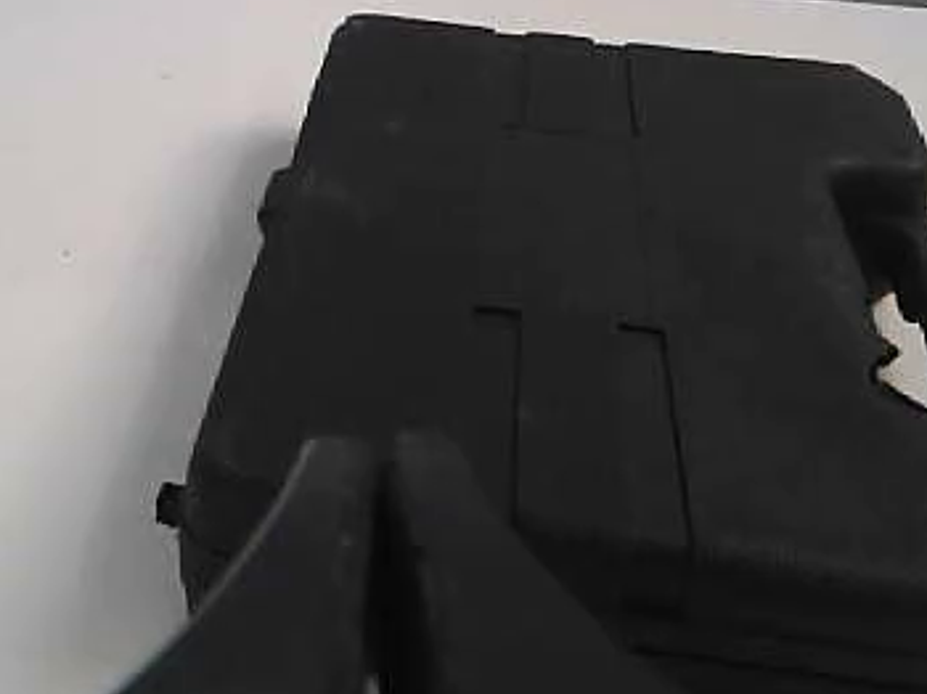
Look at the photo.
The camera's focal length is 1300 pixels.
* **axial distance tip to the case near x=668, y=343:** 8 in
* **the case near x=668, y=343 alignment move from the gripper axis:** right 3 in, down 3 in
